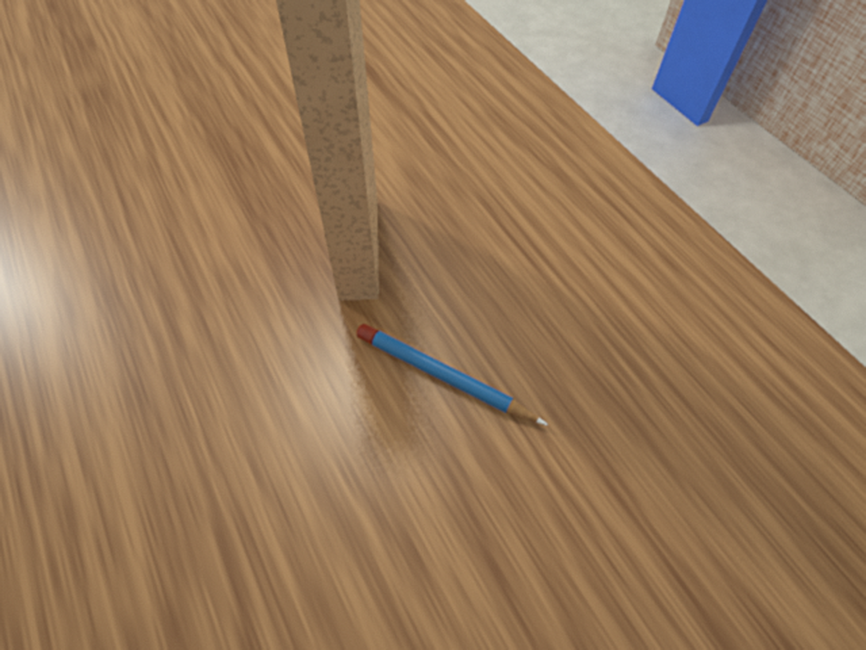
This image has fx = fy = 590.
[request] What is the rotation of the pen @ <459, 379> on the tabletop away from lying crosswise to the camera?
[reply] 30 deg.
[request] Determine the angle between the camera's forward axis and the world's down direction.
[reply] 33 deg.
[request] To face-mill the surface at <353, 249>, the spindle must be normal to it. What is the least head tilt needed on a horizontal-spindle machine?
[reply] 0 deg.
